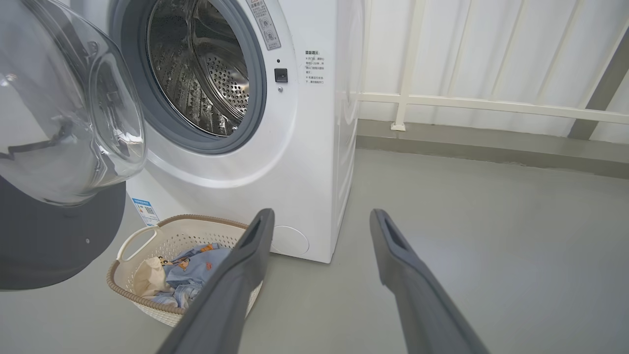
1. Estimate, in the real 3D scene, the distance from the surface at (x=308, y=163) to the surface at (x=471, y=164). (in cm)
About 93.5 cm.
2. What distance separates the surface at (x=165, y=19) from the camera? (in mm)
About 552 mm.
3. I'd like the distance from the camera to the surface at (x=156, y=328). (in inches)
Its depth is about 19.6 in.
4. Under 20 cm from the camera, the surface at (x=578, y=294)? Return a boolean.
false
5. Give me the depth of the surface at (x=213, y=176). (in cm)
It's roughly 56.1 cm from the lens.
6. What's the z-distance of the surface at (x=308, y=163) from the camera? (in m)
It's about 0.455 m away.
